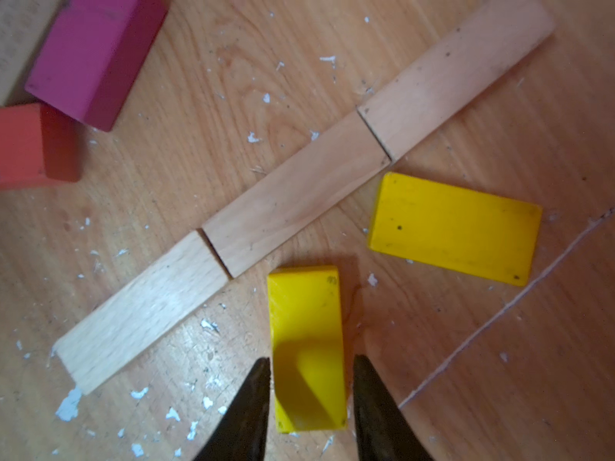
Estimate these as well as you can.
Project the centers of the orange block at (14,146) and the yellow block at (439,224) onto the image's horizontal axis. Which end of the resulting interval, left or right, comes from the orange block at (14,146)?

left

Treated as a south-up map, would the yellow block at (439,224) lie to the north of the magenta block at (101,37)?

yes

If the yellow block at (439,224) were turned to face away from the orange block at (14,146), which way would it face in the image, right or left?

right

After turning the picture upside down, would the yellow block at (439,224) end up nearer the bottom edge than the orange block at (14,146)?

no

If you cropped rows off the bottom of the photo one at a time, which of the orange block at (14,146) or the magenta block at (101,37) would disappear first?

the orange block

